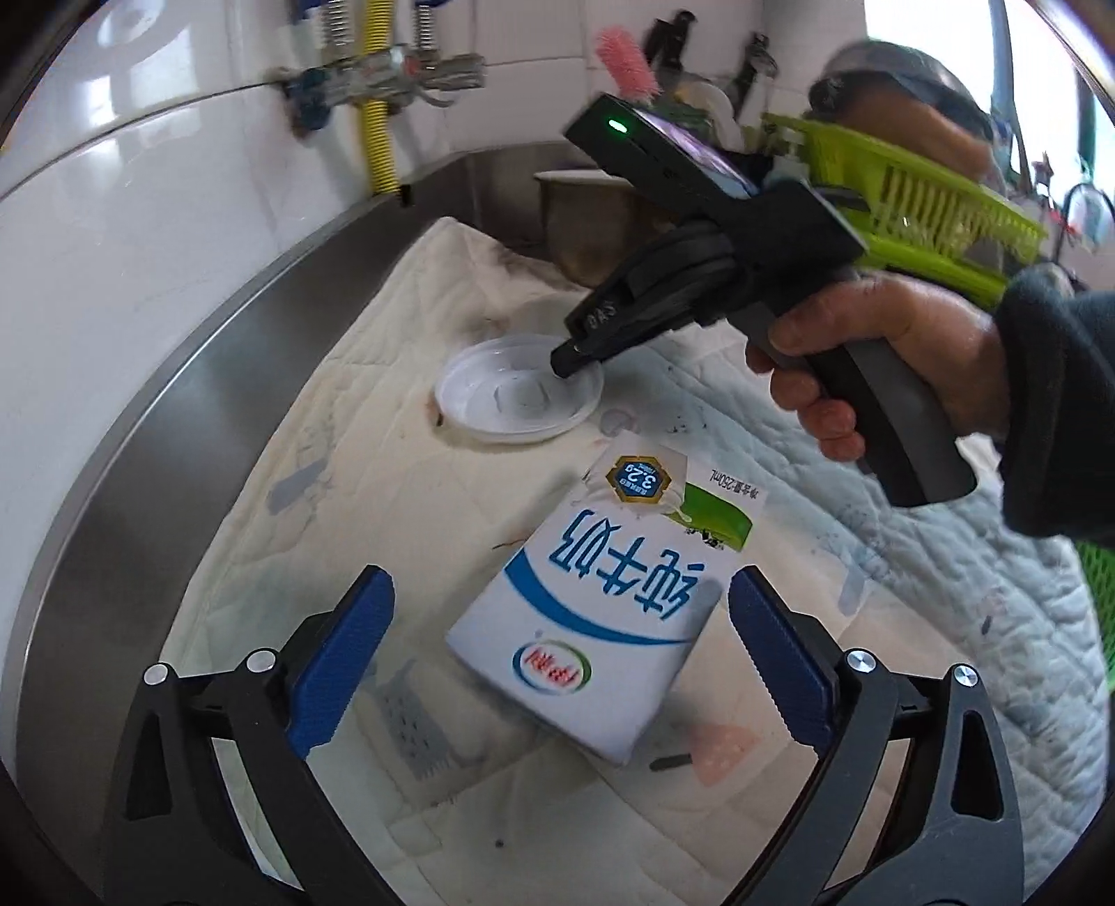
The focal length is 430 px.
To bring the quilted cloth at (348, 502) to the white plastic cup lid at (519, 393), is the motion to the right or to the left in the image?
right
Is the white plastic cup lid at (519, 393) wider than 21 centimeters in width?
nope
